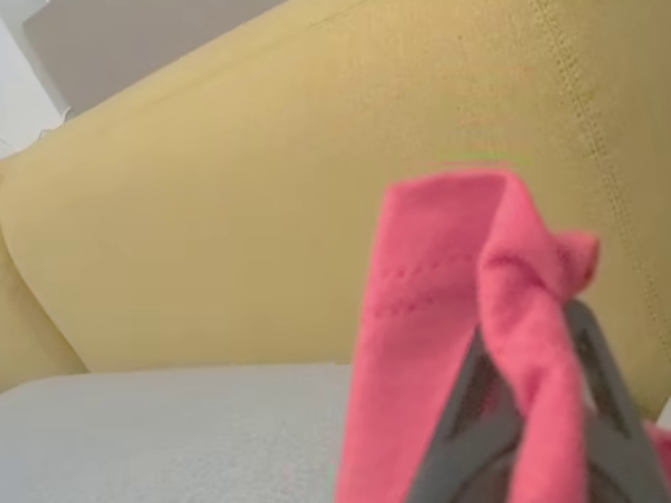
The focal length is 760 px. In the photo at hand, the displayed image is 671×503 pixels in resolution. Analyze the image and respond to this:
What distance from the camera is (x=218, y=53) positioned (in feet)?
2.85

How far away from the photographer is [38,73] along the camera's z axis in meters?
1.67

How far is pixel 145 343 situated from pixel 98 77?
0.59 metres

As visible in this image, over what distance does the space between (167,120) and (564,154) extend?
0.51 m

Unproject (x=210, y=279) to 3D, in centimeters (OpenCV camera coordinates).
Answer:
(-14.3, 3.4, 98.9)

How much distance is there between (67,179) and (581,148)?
79.3cm

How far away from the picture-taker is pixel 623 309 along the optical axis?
0.59 m

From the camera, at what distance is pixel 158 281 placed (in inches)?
42.59

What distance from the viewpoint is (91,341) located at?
1.35m

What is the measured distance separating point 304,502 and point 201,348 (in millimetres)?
577

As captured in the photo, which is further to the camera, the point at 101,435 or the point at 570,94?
the point at 101,435

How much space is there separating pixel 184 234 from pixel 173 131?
0.13 meters

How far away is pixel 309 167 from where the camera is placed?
756 millimetres

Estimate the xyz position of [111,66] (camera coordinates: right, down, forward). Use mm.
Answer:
(-389, -334, 1515)

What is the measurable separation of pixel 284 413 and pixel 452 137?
0.936ft

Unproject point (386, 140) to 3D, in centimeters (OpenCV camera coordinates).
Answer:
(4.5, -9.5, 66.9)

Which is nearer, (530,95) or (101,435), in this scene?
(530,95)

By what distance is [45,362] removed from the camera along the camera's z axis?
4.835 feet

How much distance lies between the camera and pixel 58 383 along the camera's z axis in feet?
3.92

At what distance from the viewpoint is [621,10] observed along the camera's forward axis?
56.0 cm
